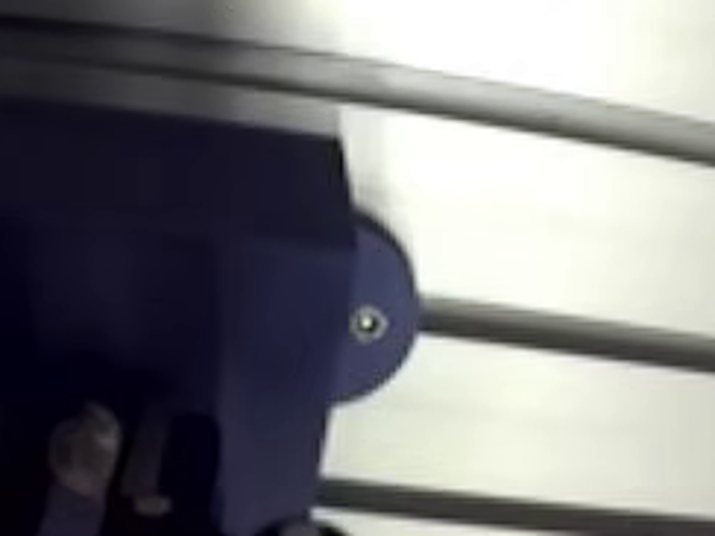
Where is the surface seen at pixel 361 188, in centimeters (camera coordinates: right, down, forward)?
(0.1, -1.7, 24.2)

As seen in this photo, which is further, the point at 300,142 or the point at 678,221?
the point at 678,221

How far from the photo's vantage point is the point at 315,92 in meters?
0.238

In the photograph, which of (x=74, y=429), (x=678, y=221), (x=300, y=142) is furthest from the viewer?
(x=678, y=221)

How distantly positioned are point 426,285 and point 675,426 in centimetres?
7.4

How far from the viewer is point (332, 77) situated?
0.783 feet

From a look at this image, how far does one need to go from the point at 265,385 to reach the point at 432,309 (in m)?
0.087

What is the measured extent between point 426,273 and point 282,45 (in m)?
0.060

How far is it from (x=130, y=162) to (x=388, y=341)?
7.5 centimetres

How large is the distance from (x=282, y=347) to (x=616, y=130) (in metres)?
0.108

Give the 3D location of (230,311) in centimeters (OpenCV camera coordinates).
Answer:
(-2.0, 0.7, 17.4)

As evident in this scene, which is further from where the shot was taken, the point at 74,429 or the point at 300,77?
the point at 300,77

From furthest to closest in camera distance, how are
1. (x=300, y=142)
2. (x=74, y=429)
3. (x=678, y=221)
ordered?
(x=678, y=221)
(x=300, y=142)
(x=74, y=429)

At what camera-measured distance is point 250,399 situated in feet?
0.590

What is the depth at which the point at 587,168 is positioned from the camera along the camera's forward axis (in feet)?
0.796

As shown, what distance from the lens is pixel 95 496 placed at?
0.170 metres

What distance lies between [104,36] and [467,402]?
117 mm

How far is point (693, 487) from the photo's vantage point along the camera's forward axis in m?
0.274

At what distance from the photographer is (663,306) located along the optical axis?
0.838 ft

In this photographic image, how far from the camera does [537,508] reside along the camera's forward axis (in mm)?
282

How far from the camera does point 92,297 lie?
172 millimetres

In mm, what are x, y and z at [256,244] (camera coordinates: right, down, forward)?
(-15, -4, 171)

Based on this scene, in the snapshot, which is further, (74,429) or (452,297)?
(452,297)
